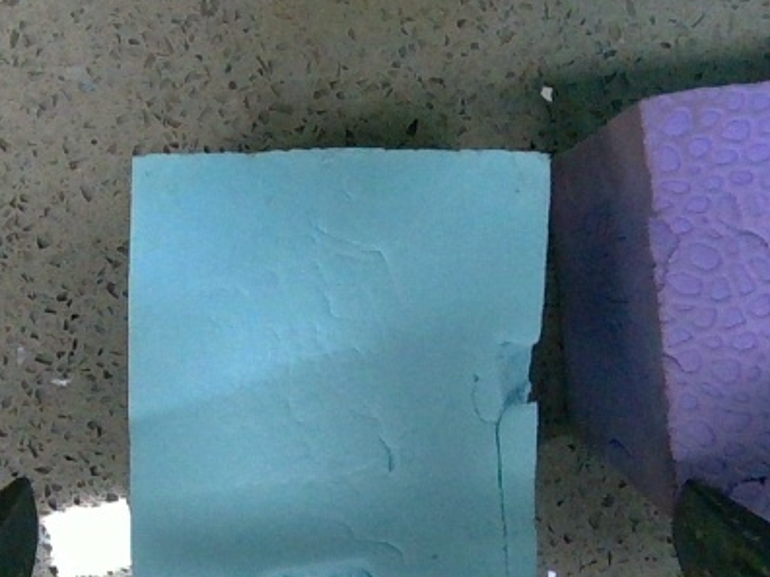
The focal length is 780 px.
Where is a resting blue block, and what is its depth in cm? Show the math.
Position in the image: (335, 305)
Endpoints: (132, 367), (528, 371)
Span in the image = √((528 - 132)² + (371 - 367)²) = 396 px
Actual span ≈ 5.1 cm
Distance from the camera = focal length · actual span / span in the image = 780 · 5.1 / 396 = 10.0 cm
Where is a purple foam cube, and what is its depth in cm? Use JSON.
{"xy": [728, 230], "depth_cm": 9.5}
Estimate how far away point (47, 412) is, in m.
0.160
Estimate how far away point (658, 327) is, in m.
0.100
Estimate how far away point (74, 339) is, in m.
0.158
